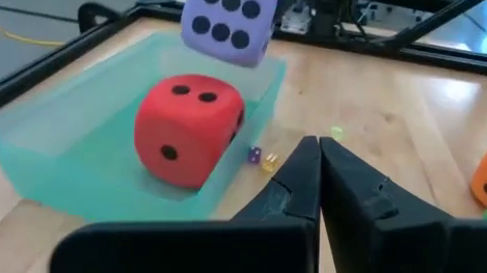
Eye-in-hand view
**From fingertips to the red die at (190, 116), what's the distance?**
0.193 m

**To grab the teal tray at (58, 138), do I steer left or right?**
left

**In the camera on the hand, the purple die at (232, 1) is how much up or down from the gripper center line?**
up by 0.027 m

**Is it a move to the right to line the TCP up with the purple die at (232, 1)? Write 1 for yes and 0 for no.**
0

**Along the gripper's pointing direction, how far is the fingertip plane from the purple die at (232, 1)?**
0.217 m

**How far ahead along the tool axis is the teal tray at (58, 138) from the TCP?**
0.201 m

